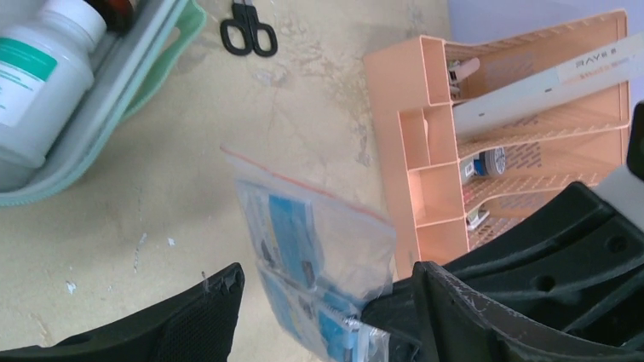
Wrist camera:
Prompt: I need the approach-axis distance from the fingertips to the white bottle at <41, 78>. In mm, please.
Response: 99 mm

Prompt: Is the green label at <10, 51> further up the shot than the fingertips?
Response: yes

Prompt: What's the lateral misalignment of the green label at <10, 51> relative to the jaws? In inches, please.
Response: left 6.6 in

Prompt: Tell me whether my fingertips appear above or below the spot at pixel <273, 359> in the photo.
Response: above

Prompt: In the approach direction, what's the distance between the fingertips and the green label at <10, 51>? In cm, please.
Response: 10.4 cm

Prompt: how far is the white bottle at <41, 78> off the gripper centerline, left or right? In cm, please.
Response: left 15.8 cm

